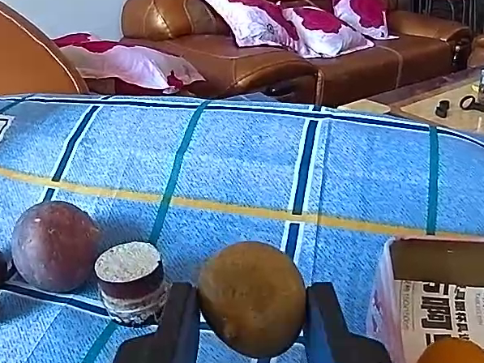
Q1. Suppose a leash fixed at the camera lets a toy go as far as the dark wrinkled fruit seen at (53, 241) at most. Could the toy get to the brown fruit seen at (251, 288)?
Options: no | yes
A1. yes

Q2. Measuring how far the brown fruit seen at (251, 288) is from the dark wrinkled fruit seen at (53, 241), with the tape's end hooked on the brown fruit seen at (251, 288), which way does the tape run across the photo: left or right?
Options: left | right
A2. left

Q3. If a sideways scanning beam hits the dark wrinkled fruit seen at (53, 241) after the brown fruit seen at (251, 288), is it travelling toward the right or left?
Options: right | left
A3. left

